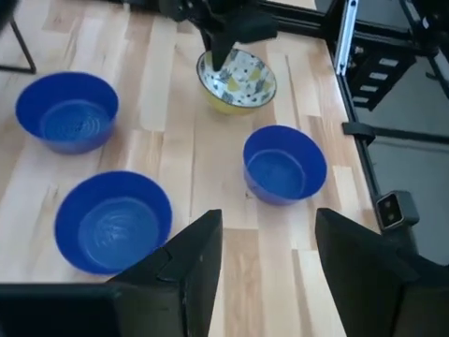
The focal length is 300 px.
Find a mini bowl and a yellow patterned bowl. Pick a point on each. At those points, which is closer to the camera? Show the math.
Mini bowl: pixel (114, 213), depth ~ 37.1 cm
Yellow patterned bowl: pixel (240, 85), depth ~ 47.8 cm
Comparison: 37.1 < 47.8
Closer to the camera: mini bowl
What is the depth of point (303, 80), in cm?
59.5
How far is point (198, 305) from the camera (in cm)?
7.1
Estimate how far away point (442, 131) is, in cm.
207.9
